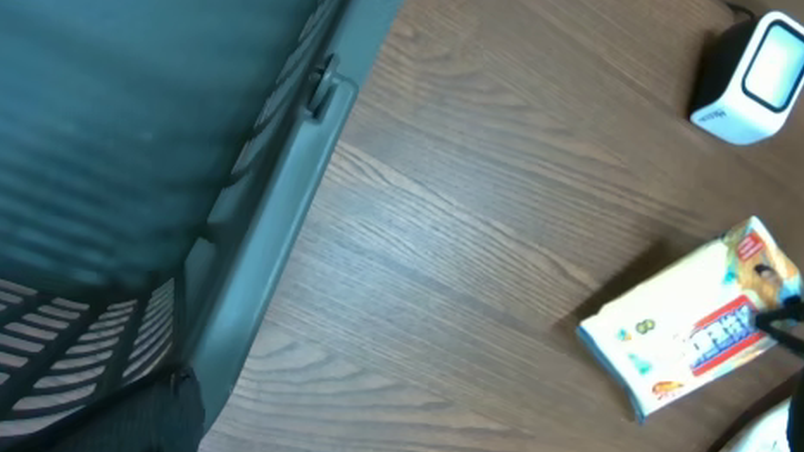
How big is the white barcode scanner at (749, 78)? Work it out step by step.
Real size ≈ 14.2 cm
Edge pixels: (720, 138), (782, 13)
Size in pixels = √((782 − 720)² + (138 − 13)²) = 140 px
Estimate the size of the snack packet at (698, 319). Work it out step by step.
Real size ≈ 19.4 cm
Edge pixels: (610, 373), (790, 264)
Size in pixels = √((790 − 610)² + (373 − 264)²) = 210 px
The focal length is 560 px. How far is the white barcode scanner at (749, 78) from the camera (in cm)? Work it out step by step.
Depth = focal length × real size ÷ size in pixels = 560 × 14.2 ÷ 140 = 56.8 cm
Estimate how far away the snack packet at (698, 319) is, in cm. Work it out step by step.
Depth = focal length × real size ÷ size in pixels = 560 × 19.4 ÷ 210 = 51.7 cm
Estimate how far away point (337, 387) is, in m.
0.452
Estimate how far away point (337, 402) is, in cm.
45.1
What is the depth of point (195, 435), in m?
0.088
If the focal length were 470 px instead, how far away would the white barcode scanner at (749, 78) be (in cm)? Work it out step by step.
Depth = focal length × real size ÷ size in pixels = 470 × 14.2 ÷ 140 = 47.7 cm
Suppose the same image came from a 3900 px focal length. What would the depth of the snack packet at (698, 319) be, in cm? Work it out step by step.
Depth = focal length × real size ÷ size in pixels = 3900 × 19.4 ÷ 210 = 360.3 cm
